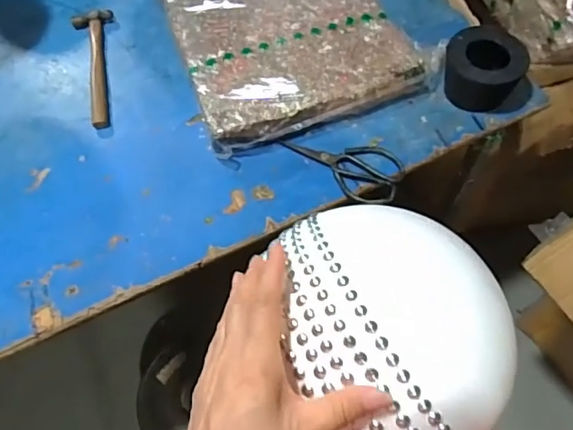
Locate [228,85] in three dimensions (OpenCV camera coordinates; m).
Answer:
(-0.091, -0.204, 0.804)

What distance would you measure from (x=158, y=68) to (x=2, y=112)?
0.913ft

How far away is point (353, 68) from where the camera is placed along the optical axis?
80.6cm

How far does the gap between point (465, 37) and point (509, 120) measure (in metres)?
0.15

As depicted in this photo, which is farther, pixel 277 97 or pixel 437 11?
pixel 437 11

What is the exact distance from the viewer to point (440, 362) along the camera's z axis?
0.30m

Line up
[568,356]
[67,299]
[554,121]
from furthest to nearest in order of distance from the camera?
[568,356] → [554,121] → [67,299]

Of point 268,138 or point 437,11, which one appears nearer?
point 268,138

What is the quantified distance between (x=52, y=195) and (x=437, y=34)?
2.345 feet

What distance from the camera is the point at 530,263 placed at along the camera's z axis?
32.97 inches

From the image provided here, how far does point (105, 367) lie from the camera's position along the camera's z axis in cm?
132.5

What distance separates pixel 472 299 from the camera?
0.33 m

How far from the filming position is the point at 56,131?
2.769 ft

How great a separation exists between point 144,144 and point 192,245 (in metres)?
0.21

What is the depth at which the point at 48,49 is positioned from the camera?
3.116 feet

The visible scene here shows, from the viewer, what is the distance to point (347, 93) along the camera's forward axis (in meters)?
0.79

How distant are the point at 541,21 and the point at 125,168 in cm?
73.8

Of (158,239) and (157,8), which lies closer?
(158,239)

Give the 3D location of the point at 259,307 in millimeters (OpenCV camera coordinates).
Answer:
(-16, 53, 297)

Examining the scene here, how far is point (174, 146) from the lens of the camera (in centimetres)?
81.5

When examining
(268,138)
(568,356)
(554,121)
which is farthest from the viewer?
(568,356)

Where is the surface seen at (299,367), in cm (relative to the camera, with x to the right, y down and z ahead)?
(0.7, 9.0, 30.8)

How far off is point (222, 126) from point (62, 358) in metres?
0.85
